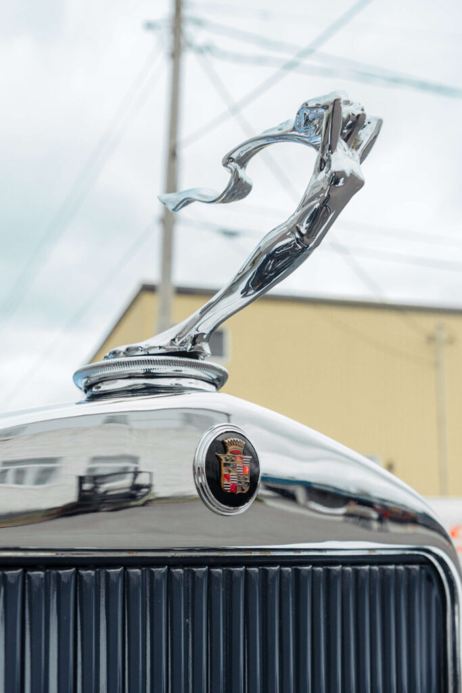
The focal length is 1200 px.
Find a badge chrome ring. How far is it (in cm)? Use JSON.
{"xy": [203, 472], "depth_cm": 57.8}
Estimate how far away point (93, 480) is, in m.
0.569
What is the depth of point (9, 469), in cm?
56.4
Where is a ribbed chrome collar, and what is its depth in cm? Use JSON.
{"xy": [148, 376], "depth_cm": 61.0}
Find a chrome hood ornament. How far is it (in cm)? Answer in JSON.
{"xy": [278, 246], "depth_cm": 62.3}
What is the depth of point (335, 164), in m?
0.604
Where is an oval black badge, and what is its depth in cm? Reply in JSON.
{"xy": [226, 470], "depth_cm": 58.4}
